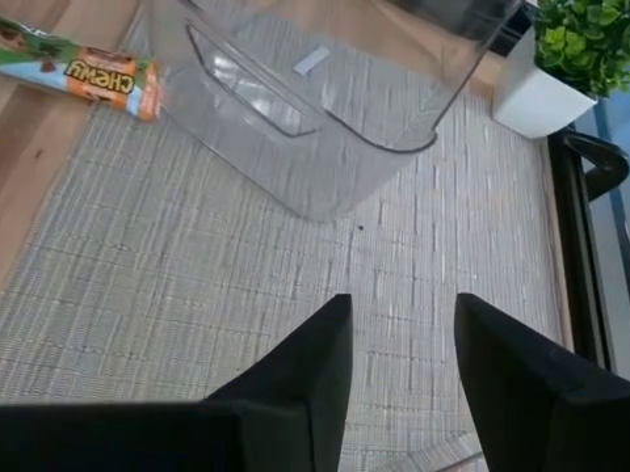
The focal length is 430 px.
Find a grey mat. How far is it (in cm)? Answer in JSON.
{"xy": [264, 302], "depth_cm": 25.3}
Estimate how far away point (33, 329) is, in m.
0.20
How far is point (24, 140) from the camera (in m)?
0.23
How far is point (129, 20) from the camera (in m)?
0.29
